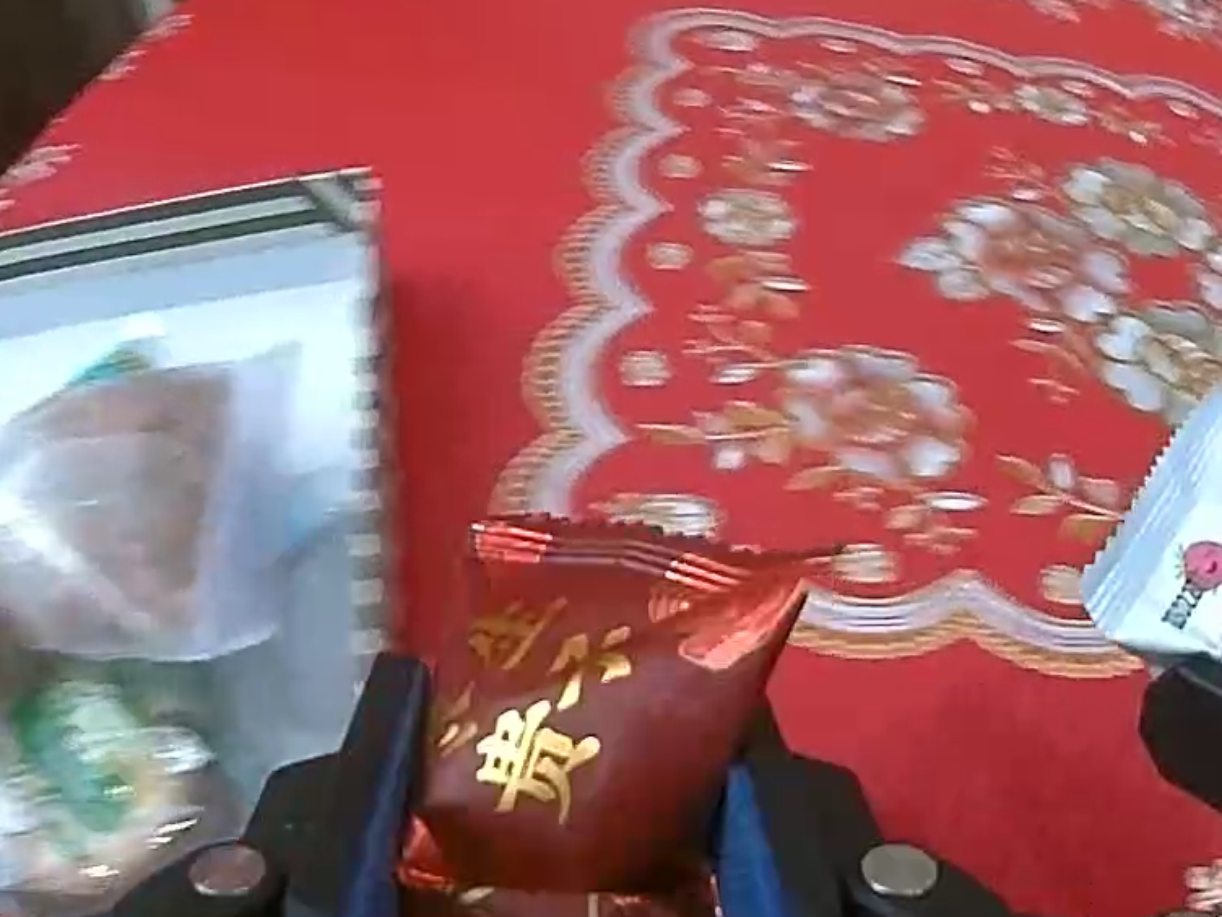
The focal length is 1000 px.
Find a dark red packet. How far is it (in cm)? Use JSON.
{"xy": [598, 719], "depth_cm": 9.7}
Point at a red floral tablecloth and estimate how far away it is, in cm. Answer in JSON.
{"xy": [1061, 150], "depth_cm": 31.7}
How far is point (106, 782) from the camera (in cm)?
16.1
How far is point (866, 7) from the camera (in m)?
0.39
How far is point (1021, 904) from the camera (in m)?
0.16
